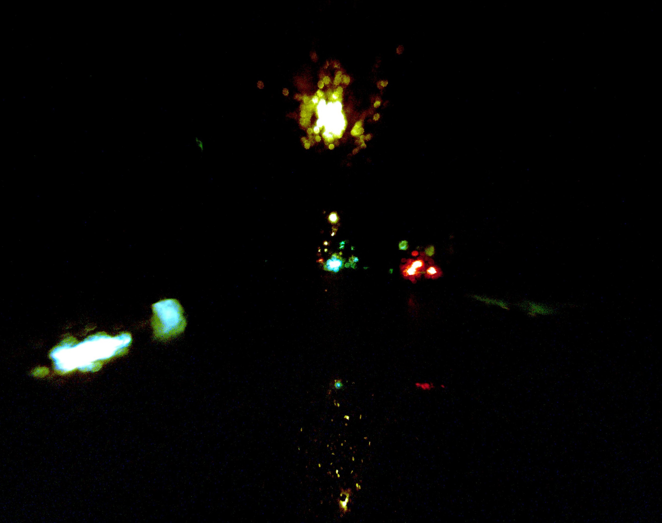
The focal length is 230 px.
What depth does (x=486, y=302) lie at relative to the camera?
256 inches

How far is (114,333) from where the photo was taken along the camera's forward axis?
9.28 feet

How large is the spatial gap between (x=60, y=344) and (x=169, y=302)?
5.55 feet

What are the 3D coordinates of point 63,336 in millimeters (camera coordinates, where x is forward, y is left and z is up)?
(2413, 2793, -753)

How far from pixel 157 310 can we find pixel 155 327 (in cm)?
35

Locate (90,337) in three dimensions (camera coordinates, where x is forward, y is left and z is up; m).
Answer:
(2.55, 2.65, -0.80)

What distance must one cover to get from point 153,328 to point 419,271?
1235 centimetres

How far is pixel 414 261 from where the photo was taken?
77.1ft

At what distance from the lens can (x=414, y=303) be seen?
344 inches

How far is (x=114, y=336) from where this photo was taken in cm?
273

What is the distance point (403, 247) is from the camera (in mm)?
24778

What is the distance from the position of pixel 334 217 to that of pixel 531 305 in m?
33.8

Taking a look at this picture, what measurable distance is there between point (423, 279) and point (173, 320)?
1211 cm

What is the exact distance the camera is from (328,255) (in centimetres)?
4103

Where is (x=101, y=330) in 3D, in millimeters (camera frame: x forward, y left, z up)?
(2798, 2785, -793)

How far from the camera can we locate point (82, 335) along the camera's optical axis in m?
2.53

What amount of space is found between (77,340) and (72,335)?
187 millimetres

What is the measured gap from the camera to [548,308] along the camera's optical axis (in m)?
4.81
